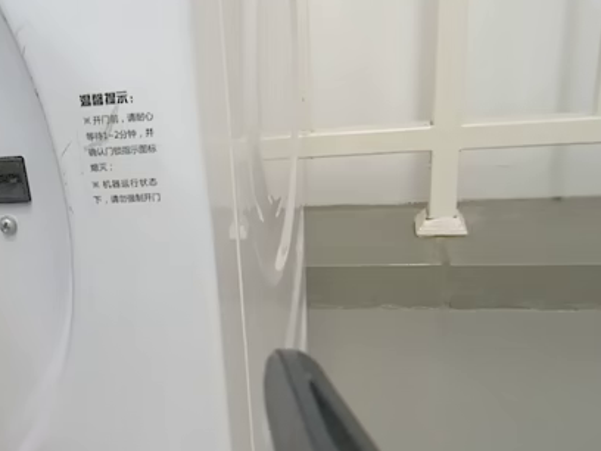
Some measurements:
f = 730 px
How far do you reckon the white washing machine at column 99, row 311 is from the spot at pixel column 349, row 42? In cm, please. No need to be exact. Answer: 109cm
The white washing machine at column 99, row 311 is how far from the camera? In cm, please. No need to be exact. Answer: 32cm
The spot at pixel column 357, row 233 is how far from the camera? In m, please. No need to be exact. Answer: 1.34m
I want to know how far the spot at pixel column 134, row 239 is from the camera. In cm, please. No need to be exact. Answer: 31cm
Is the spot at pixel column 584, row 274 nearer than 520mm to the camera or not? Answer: no
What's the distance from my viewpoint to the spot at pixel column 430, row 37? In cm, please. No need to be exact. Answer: 132cm
